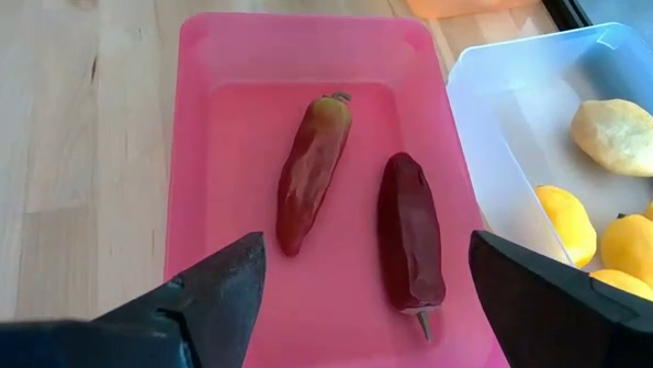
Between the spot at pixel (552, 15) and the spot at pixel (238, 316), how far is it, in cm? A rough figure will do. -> 48 cm
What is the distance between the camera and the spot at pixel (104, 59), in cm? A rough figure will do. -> 31 cm
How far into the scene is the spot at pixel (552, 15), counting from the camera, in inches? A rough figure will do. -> 16 in
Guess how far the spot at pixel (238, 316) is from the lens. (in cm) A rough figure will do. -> 8 cm
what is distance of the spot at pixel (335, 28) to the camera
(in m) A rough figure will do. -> 0.28 m
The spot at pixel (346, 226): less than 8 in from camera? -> nope
